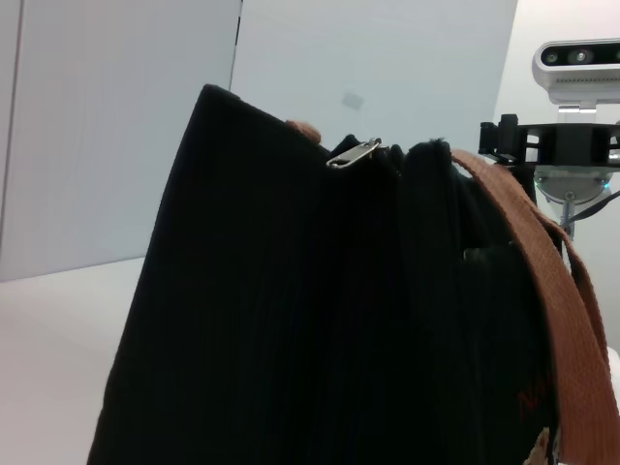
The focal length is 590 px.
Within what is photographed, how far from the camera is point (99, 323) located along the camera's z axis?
544 millimetres

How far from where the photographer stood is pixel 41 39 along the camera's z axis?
59.8 cm

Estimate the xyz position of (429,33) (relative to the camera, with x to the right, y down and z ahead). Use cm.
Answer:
(17.9, -28.8, 84.6)

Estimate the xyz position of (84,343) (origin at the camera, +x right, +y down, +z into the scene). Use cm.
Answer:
(-18.2, 9.0, 49.4)

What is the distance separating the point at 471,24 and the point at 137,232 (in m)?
0.543

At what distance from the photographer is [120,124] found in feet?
2.384

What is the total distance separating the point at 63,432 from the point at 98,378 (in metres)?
0.078

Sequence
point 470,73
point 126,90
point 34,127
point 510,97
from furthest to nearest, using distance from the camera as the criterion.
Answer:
1. point 510,97
2. point 470,73
3. point 126,90
4. point 34,127

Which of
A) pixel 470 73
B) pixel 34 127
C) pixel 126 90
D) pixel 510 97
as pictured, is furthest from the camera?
pixel 510 97

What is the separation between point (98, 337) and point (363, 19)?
60.1 centimetres

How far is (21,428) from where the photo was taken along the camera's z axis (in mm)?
357

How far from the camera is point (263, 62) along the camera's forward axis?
0.914 meters

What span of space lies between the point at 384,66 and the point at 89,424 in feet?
2.182

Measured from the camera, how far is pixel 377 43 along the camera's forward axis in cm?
86.7

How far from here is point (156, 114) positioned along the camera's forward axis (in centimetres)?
78.5

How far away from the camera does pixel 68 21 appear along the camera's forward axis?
24.57 inches

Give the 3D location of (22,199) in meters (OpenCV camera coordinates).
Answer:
(-0.290, -0.037, 0.614)

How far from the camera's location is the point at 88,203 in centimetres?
70.3

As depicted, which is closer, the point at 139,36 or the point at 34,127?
the point at 34,127

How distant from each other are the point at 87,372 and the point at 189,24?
53.9cm

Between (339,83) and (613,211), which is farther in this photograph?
(613,211)

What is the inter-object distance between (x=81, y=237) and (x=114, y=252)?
6.6 centimetres

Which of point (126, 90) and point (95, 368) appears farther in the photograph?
point (126, 90)
